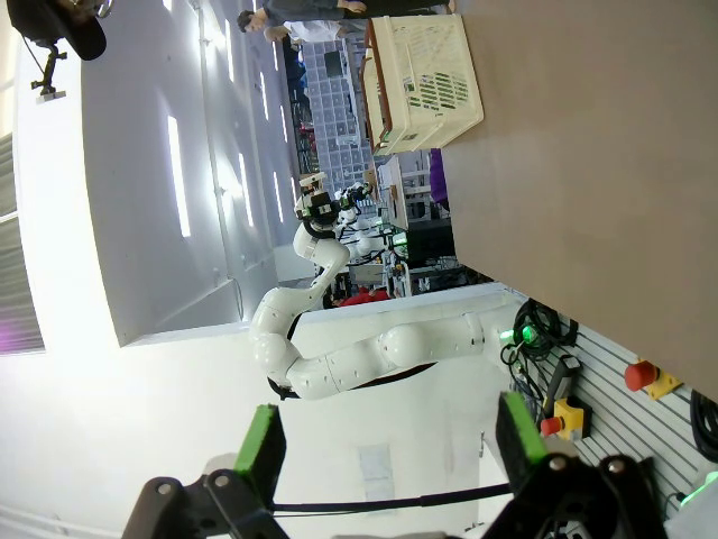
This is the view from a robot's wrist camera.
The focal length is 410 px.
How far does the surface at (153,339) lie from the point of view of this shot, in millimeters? 2127 mm
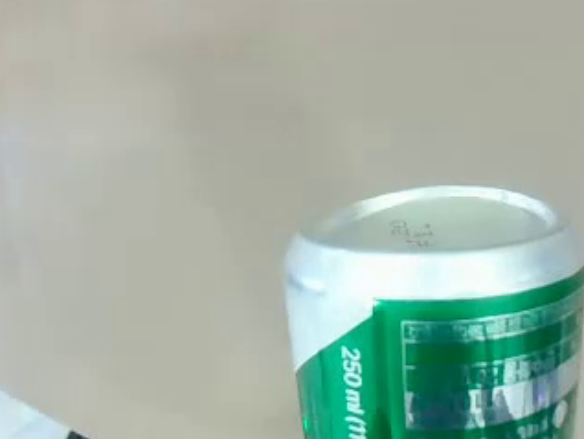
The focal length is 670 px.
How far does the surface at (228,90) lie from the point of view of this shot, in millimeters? 410 mm
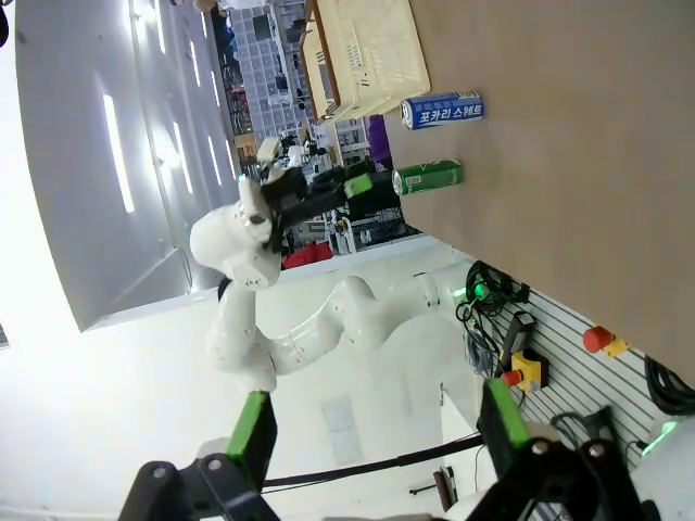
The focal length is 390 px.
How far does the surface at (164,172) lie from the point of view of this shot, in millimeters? 4054 mm
